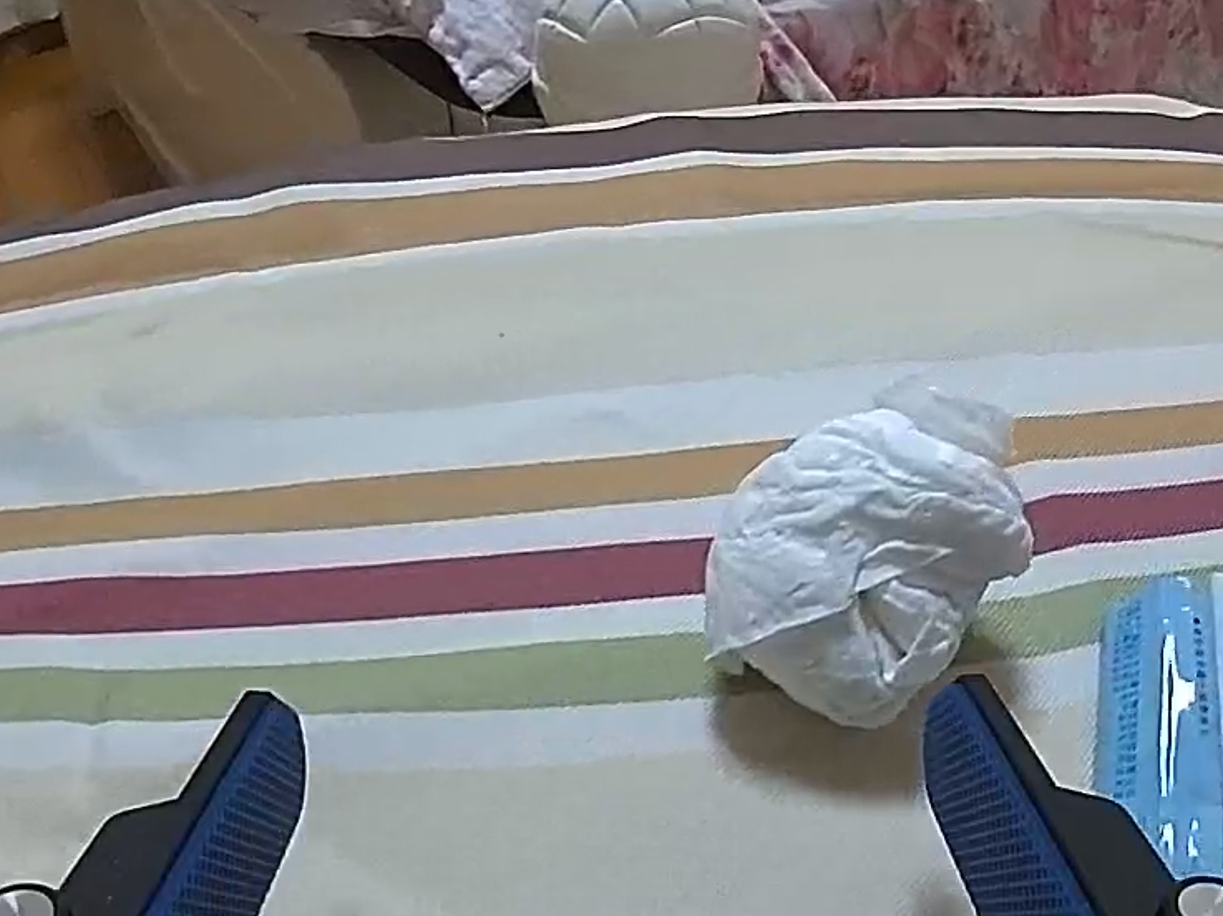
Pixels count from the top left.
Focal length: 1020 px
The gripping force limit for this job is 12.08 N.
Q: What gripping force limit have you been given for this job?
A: The gripping force limit is 12.08 N.
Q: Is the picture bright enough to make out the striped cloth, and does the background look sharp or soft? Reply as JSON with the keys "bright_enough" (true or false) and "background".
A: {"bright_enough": true, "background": "soft"}
Q: Across, is the crumpled white bag @ (865,568) bigger than 0.1 m?
A: No
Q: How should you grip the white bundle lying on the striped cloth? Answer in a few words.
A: Gently, around its sides.
Q: What distance separates the crumpled white bag @ (865,568) from the camera? Roughly is fine.
A: About 0.13 m
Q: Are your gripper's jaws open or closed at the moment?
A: The gripper's jaws are open, with a wide gap between them.
